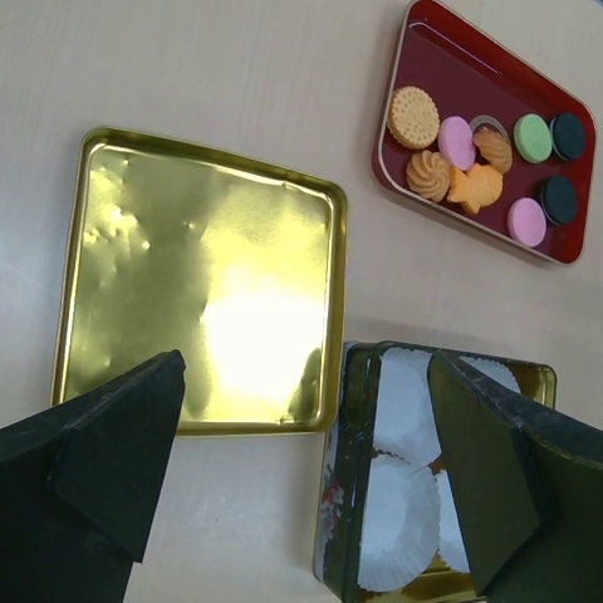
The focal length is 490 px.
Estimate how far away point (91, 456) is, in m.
0.09
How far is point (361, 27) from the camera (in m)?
0.38
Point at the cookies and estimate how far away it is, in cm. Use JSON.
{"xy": [456, 141], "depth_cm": 39.8}
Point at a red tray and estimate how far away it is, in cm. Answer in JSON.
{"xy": [422, 38], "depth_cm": 40.3}
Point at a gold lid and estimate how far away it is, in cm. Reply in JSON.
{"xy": [204, 295], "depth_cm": 31.0}
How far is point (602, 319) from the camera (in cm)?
50.0
